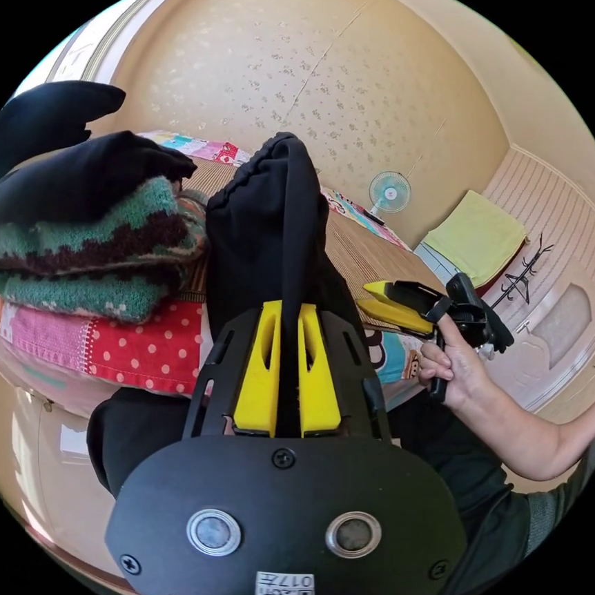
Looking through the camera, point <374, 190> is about 2.3 meters away.
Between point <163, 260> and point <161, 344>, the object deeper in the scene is point <161, 344>.
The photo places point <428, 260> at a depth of 3.0 meters.
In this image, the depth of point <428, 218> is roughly 2.8 meters.
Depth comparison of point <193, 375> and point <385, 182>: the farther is point <385, 182>.
